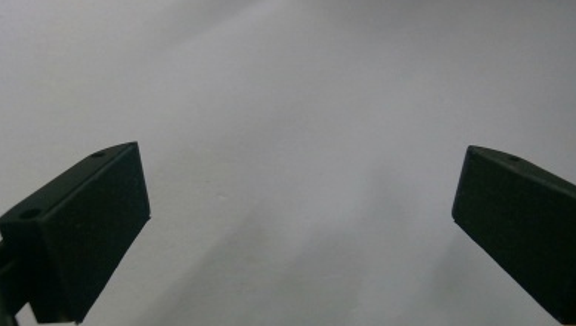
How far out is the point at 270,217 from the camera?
0.443ft

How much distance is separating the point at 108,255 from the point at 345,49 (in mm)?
168

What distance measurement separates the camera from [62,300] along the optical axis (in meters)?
0.060

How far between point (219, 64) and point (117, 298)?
0.432 feet

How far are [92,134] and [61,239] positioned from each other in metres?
0.121

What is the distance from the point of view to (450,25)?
0.203 m

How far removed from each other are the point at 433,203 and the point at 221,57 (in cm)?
14.1

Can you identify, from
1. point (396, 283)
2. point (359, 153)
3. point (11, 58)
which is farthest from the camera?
point (11, 58)

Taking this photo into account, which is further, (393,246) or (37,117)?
(37,117)

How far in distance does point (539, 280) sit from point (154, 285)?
4.67 inches

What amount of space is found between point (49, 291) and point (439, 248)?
0.410ft

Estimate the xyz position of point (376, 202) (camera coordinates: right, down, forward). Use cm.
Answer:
(3.8, 1.7, 13.8)

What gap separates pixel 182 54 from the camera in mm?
194

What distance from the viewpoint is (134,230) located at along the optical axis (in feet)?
0.277

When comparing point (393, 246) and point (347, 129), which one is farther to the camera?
point (347, 129)

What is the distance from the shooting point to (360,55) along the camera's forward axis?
0.622ft

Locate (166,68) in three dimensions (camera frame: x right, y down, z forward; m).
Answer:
(-0.072, -0.056, 0.187)

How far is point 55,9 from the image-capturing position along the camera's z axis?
0.225 m

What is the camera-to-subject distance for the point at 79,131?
0.162 m

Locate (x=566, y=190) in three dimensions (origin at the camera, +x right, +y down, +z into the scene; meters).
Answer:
(0.056, 0.006, 0.066)

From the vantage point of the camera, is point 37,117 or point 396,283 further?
point 37,117

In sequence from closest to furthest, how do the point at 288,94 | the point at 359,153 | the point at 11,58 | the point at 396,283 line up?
the point at 396,283 → the point at 359,153 → the point at 288,94 → the point at 11,58

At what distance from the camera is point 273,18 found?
21.2cm
